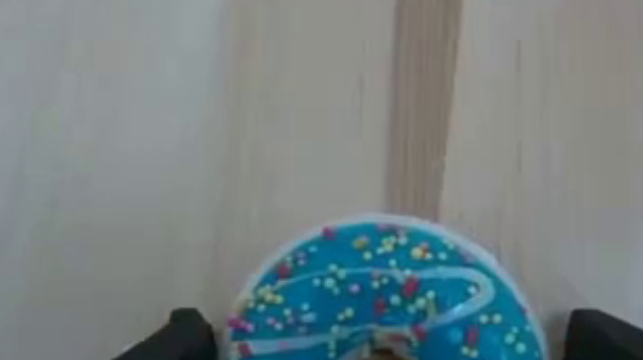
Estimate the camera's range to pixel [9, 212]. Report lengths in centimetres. It's 12.1 centimetres away.
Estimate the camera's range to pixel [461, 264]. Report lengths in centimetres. It's 9.7 centimetres away.
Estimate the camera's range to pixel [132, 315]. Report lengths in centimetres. It's 11.5 centimetres away.
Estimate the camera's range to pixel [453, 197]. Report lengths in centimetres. It's 11.6 centimetres away.
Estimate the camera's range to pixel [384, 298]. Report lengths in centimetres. It's 9.6 centimetres away.
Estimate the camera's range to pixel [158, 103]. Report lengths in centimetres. It's 12.4 centimetres away.
